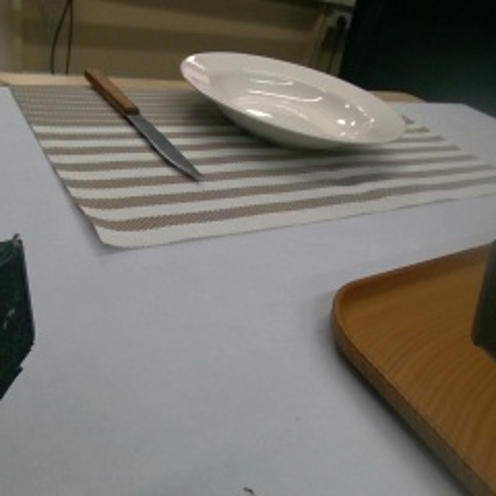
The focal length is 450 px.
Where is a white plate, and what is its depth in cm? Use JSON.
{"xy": [292, 98], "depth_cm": 47.0}
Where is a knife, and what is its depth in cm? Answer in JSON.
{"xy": [141, 120], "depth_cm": 35.9}
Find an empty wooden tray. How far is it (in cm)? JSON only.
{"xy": [428, 350], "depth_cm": 21.1}
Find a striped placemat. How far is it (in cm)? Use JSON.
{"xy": [263, 187], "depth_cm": 31.9}
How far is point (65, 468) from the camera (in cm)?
13.8
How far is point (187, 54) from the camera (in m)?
1.679
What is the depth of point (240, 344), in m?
0.194
